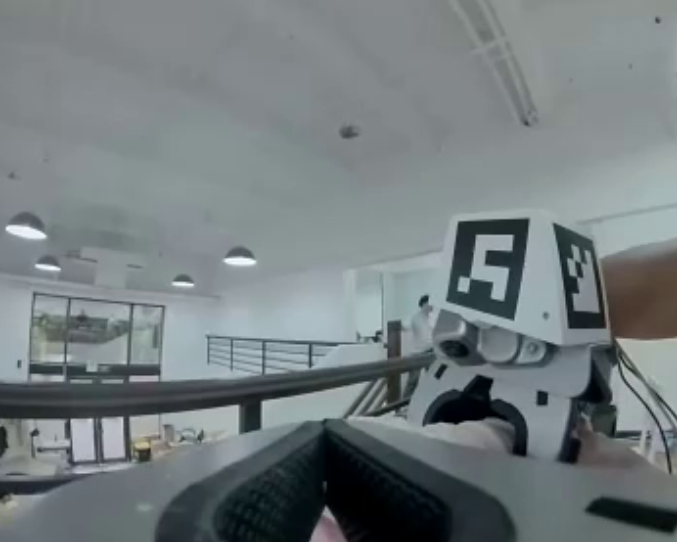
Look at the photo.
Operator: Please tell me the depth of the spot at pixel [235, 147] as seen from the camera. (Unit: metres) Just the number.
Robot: 3.674
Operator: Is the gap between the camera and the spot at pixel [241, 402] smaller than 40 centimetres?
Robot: No
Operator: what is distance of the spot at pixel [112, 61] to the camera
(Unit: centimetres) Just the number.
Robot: 201.4
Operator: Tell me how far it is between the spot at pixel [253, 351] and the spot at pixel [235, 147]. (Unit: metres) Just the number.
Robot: 4.015
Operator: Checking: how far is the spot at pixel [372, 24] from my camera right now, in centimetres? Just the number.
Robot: 205.4
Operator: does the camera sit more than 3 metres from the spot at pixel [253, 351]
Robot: Yes
